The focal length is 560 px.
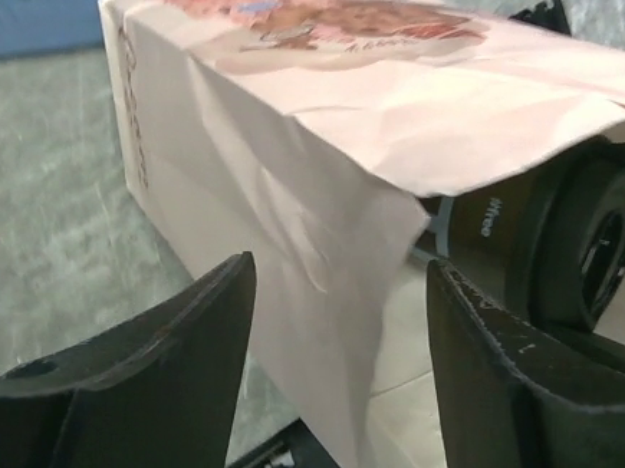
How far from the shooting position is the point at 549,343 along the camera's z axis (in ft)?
0.29

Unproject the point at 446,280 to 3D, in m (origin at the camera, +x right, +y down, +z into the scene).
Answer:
(0.029, 0.010, 0.120)

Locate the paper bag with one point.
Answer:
(335, 112)

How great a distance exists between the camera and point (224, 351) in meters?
0.12

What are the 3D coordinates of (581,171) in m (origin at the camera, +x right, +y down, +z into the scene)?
(0.098, -0.023, 0.197)

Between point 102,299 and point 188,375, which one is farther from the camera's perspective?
point 102,299

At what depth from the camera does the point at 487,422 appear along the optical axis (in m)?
0.07

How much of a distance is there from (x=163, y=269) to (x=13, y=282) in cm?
7.9

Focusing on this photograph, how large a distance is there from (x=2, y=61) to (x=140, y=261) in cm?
14.0

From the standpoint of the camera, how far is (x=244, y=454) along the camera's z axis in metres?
0.36

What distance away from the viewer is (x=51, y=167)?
0.34 m

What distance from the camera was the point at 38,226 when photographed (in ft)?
1.08

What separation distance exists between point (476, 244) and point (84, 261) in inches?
9.06

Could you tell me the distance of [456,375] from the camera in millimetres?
95

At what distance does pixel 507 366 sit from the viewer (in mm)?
76

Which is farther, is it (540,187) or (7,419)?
(540,187)

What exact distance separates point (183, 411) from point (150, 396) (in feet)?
0.05

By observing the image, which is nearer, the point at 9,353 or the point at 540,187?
the point at 540,187
